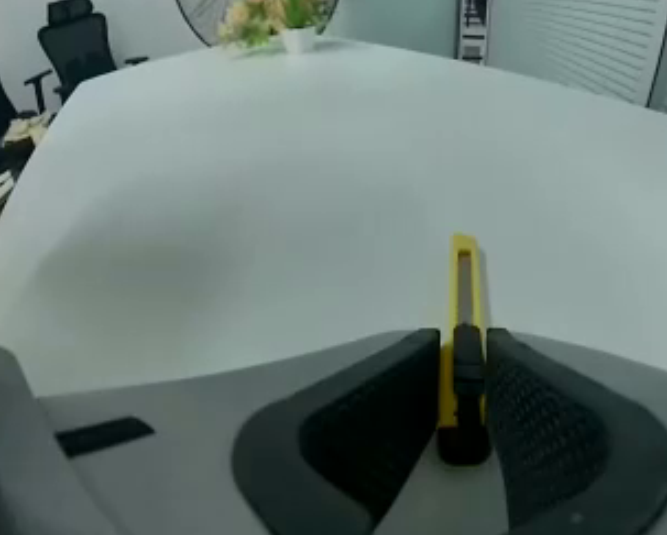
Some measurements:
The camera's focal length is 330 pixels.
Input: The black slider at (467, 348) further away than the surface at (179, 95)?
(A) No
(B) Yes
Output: (A)
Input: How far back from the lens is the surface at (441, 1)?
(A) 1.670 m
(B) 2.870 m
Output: (A)
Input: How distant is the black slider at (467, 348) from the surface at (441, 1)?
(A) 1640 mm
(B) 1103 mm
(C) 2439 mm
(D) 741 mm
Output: (C)
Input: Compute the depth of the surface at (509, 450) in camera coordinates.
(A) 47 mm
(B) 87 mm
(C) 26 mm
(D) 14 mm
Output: (B)
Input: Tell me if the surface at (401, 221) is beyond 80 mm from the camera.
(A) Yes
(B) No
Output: (A)
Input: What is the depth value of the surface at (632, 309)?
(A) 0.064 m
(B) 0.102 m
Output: (B)
